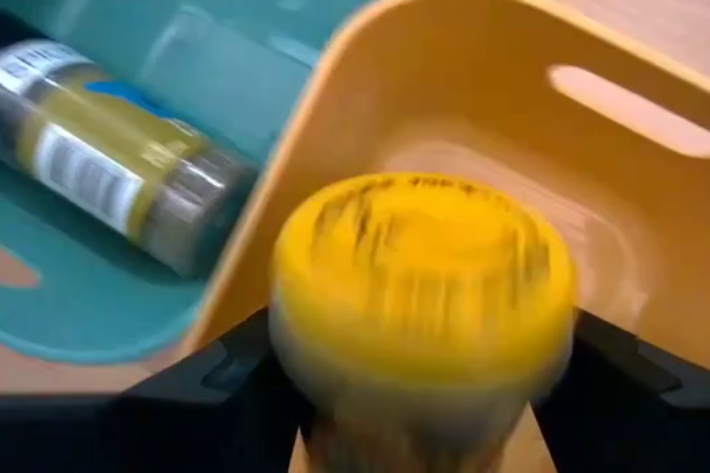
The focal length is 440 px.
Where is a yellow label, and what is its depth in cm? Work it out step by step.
Location: (104, 155)
Edges: (38, 105), (161, 184)
Span in pixels = sqrt((161 - 38)**2 + (184 - 105)**2) = 146 px
Actual span ~ 4.5 cm
Distance from the camera = focal length * actual span / span in pixels = 440 * 4.5 / 146 = 13.6 cm
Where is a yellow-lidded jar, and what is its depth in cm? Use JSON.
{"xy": [420, 299], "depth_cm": 6.9}
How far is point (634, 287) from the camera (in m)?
0.16
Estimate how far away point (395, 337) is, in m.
0.07
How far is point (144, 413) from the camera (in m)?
0.04
